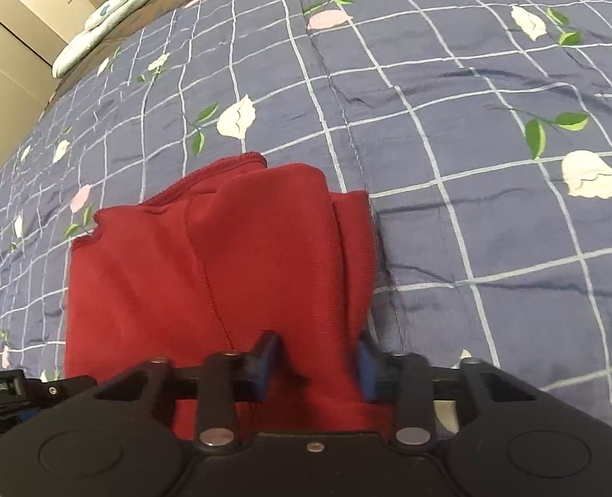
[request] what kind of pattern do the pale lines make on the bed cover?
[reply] a grid of squares
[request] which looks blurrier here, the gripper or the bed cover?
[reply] the gripper
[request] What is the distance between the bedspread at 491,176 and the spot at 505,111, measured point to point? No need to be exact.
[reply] It's about 0.06 metres.
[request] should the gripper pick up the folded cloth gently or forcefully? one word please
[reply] gently
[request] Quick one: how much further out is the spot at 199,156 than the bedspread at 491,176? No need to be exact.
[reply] Something like 0.12 metres.
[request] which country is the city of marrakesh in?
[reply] marrakesh is in morocco.
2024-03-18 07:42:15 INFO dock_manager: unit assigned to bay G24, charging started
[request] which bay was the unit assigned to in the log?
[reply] bay G24
